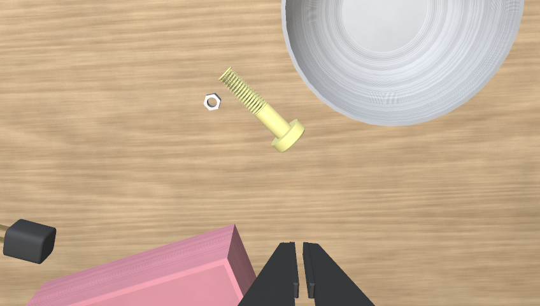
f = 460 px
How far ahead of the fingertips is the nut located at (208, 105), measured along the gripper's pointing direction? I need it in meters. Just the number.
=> 0.259
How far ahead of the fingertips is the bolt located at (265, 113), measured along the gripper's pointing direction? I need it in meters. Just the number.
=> 0.241
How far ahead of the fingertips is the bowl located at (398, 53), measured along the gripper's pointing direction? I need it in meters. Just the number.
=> 0.255
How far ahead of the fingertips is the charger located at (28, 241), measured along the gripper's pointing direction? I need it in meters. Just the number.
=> 0.243
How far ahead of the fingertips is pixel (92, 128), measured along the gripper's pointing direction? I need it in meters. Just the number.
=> 0.268
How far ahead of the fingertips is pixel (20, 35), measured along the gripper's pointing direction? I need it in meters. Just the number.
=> 0.267
